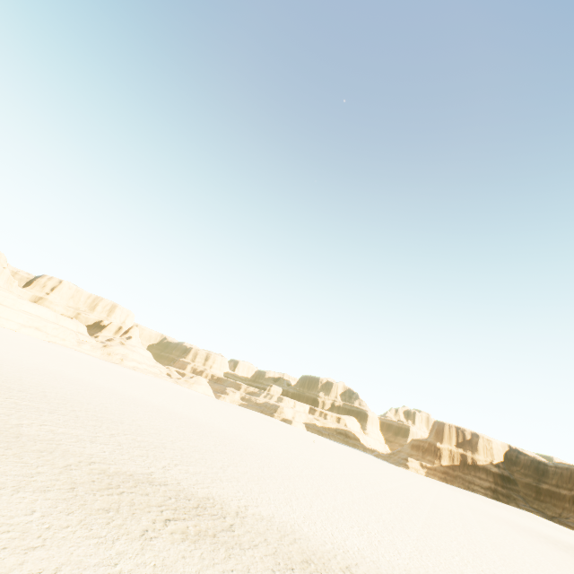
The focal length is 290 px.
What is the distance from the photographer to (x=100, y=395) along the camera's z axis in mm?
22719

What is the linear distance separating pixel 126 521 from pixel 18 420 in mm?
7413

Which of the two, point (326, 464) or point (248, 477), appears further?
point (326, 464)

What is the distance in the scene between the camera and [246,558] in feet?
22.1

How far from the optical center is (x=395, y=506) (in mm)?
20109

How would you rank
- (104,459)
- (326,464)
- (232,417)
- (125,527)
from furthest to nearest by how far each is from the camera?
(232,417) > (326,464) > (104,459) > (125,527)

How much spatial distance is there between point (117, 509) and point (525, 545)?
32.0 metres

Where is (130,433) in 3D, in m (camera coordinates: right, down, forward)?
(-7.77, 7.28, 14.25)

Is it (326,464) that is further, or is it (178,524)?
(326,464)

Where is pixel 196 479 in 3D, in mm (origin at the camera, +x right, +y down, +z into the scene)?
(-3457, 7379, 11008)

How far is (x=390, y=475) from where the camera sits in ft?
142

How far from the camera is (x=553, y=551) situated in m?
25.6

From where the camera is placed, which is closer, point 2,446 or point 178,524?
point 178,524

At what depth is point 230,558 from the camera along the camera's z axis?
6527mm

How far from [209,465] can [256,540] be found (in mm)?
6678

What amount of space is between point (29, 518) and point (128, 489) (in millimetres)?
3040

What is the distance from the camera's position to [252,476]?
1432 centimetres

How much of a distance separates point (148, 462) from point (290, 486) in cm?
776

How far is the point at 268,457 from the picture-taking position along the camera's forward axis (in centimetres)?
2133

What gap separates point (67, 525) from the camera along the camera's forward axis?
5.66 meters

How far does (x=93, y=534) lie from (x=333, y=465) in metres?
29.7

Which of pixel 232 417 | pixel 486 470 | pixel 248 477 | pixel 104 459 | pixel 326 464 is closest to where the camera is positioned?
pixel 104 459

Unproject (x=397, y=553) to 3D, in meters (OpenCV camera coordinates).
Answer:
(4.12, 9.94, 10.69)
